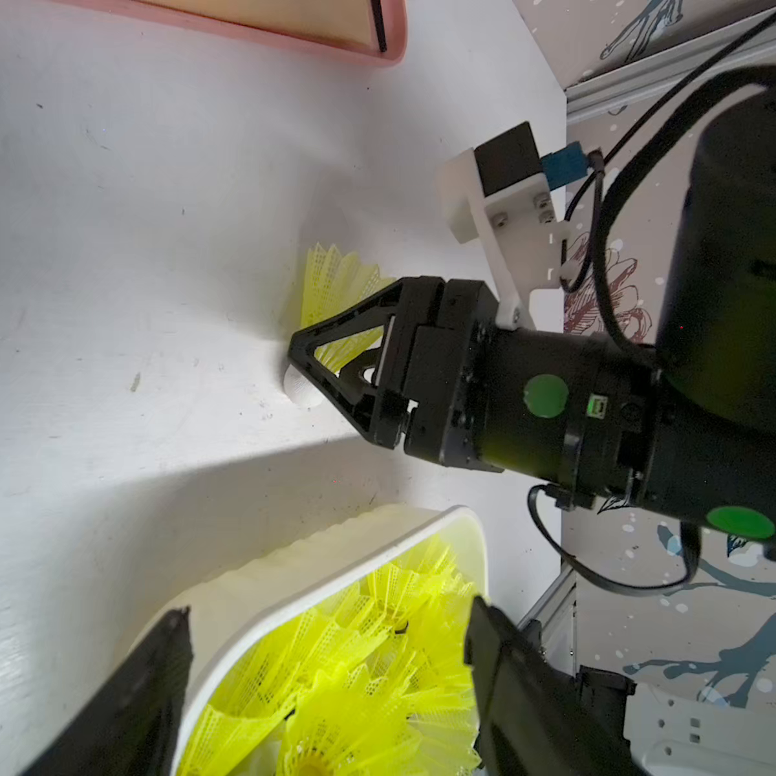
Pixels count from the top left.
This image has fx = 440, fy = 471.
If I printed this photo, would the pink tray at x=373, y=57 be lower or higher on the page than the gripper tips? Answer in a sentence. In the photo, the pink tray at x=373, y=57 appears higher than the gripper tips.
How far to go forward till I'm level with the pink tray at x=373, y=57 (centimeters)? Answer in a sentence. Counting only the direction the gripper points, the pink tray is ahead of the jaw tips by 28.8 centimeters.
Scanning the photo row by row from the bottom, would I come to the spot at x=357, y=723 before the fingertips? Yes.
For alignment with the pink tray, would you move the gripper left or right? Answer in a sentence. The side of the gripper that the pink tray is on is the right.
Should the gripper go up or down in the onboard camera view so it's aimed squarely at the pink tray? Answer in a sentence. From the wrist cam's viewpoint, getting the tool on the pink tray means going up.
